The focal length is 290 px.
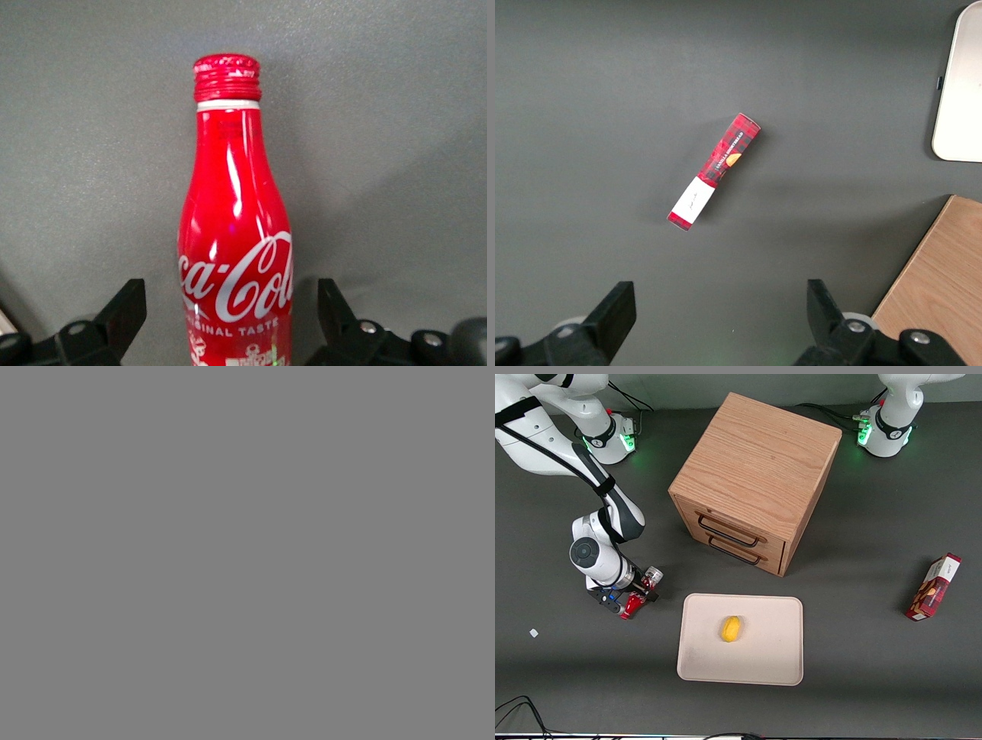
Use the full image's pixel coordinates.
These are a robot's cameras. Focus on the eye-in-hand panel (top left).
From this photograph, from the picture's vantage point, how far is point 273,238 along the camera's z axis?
0.366 feet

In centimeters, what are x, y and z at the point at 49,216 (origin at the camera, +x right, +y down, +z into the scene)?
(-11.3, 1.9, 16.6)

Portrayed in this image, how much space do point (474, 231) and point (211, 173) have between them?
141 millimetres

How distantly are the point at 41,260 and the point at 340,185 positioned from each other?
17.6 cm

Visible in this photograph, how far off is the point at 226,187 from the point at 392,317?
126mm

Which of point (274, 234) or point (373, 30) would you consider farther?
point (373, 30)

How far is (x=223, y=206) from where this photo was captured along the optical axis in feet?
0.358

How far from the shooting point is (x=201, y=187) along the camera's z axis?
4.50 inches

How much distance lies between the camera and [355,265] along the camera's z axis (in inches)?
6.24

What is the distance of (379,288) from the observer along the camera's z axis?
0.524 ft

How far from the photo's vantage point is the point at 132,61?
5.86 inches

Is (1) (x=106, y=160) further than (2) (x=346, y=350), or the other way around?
(1) (x=106, y=160)

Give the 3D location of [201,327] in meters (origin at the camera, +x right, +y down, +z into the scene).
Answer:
(-0.018, 0.057, 0.115)

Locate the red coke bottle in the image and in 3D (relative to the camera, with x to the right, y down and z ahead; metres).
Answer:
[237,229], at (-0.004, 0.017, 0.107)

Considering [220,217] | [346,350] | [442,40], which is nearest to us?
[346,350]

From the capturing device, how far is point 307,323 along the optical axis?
166 millimetres

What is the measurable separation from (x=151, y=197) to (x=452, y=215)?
0.521 feet

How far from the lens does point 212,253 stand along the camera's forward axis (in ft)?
0.353
